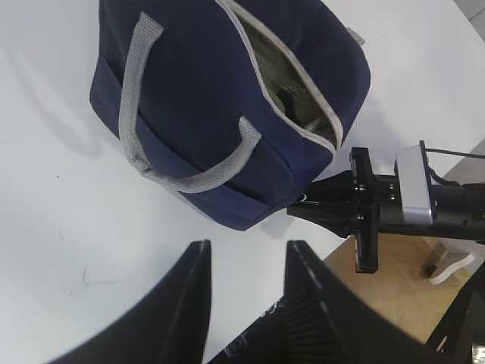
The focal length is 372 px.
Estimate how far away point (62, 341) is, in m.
0.374
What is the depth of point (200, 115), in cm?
29.2
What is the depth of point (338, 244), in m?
0.501
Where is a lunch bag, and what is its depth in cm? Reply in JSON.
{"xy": [205, 91], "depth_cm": 27.9}
